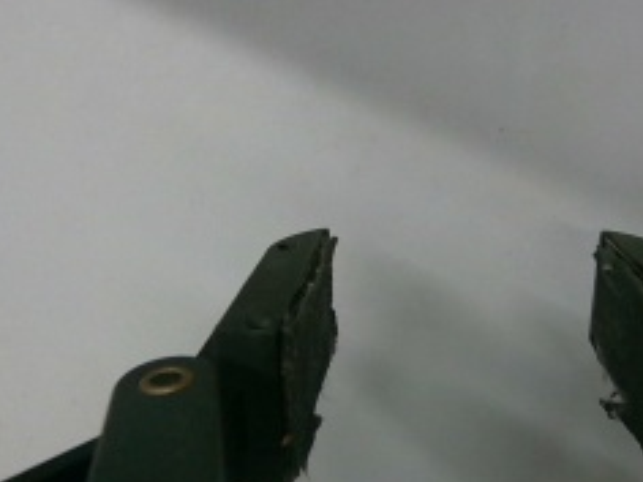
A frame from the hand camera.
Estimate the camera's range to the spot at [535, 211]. About 122 millimeters
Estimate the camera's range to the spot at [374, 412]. About 114 millimeters
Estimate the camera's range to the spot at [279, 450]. About 70 millimeters
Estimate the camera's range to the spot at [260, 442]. About 70 millimeters
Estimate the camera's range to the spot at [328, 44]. About 152 millimeters
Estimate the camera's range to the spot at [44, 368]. About 135 millimeters
